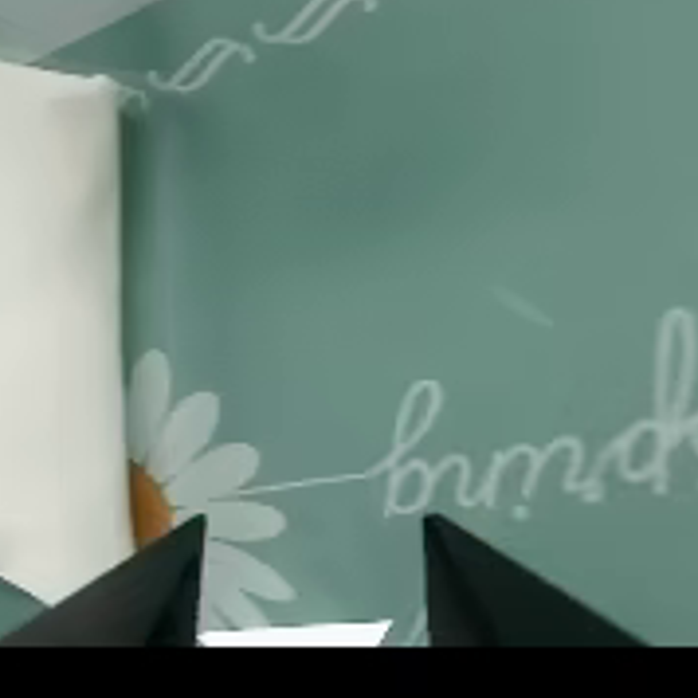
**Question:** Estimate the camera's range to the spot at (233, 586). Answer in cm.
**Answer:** 30.1 cm

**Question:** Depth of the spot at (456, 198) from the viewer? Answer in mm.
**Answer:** 230 mm

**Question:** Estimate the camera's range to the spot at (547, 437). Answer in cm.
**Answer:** 24.1 cm

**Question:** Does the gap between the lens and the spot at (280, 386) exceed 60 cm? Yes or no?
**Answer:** No

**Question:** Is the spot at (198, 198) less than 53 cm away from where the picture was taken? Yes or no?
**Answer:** Yes

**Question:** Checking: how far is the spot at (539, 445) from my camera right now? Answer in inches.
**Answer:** 9.5 in

